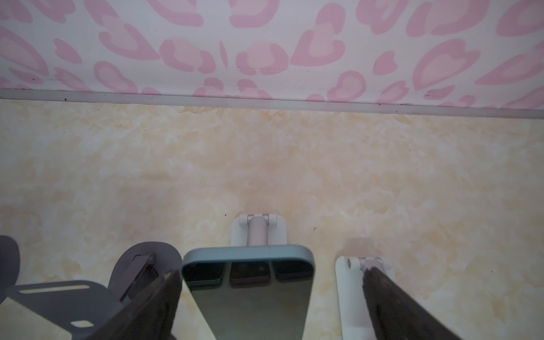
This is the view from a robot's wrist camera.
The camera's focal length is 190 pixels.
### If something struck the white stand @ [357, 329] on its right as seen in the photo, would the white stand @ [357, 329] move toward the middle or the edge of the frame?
the middle

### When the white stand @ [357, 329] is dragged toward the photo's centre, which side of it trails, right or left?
right

